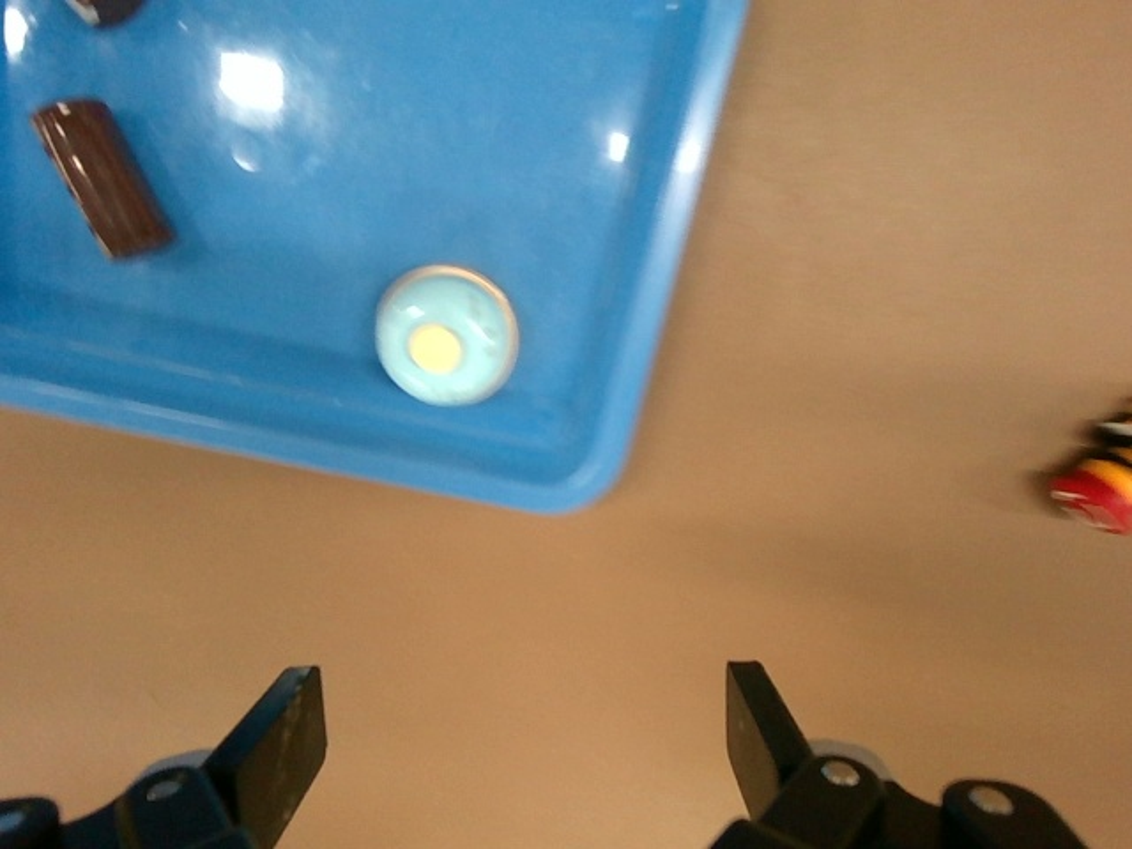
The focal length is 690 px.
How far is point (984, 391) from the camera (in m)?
0.35
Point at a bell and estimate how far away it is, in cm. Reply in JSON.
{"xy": [448, 335], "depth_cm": 28.9}
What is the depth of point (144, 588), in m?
0.37
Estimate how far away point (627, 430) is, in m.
0.32
